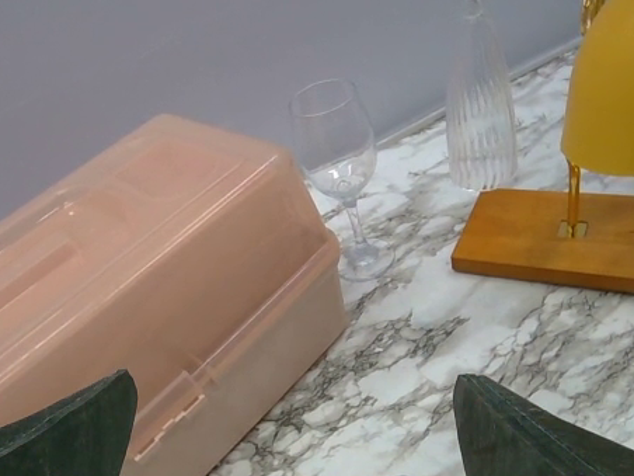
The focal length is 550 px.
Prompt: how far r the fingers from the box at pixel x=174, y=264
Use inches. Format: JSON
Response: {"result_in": 10.1}

